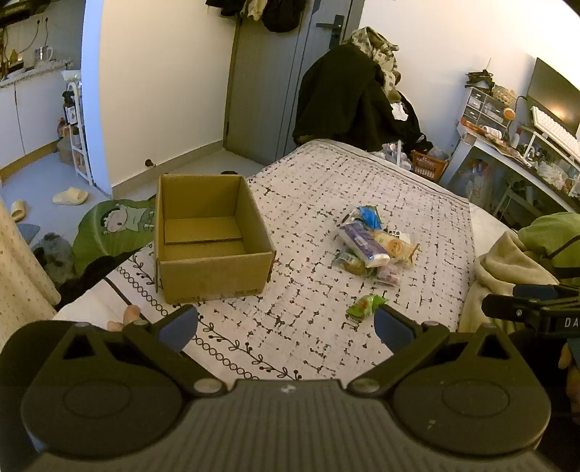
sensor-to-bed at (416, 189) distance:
76.6 centimetres
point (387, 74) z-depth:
83.2 centimetres
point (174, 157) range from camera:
148.4 centimetres
